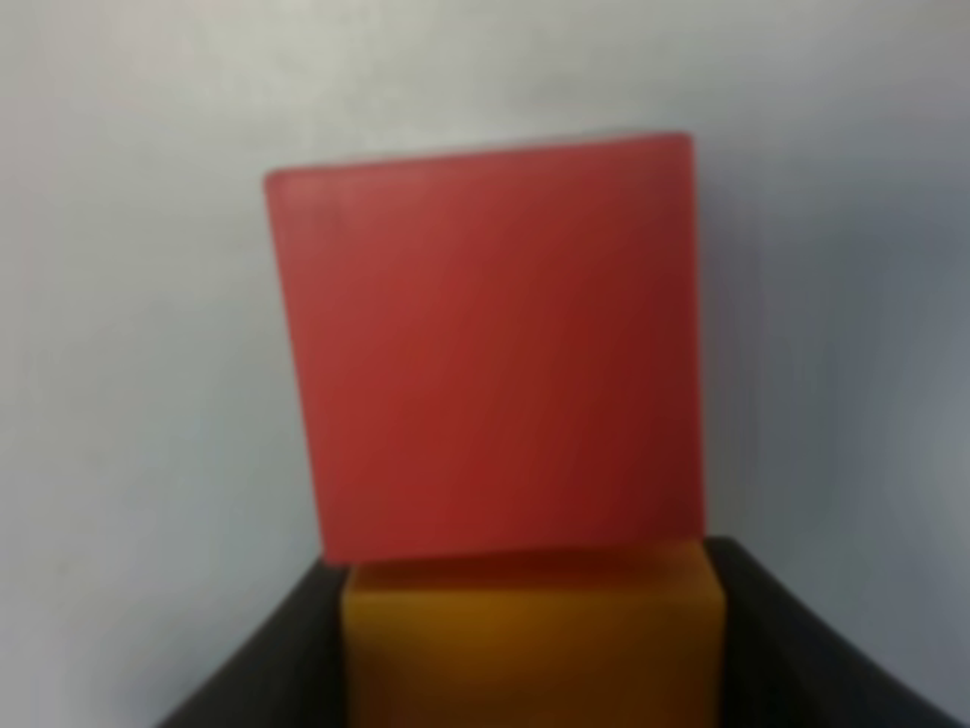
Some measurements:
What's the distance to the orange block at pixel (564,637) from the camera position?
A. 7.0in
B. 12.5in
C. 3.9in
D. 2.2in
C. 3.9in
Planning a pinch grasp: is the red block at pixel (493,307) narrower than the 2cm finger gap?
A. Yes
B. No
B. No
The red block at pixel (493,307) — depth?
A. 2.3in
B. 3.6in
B. 3.6in
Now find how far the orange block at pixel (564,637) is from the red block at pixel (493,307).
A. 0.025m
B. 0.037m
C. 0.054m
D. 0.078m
B. 0.037m
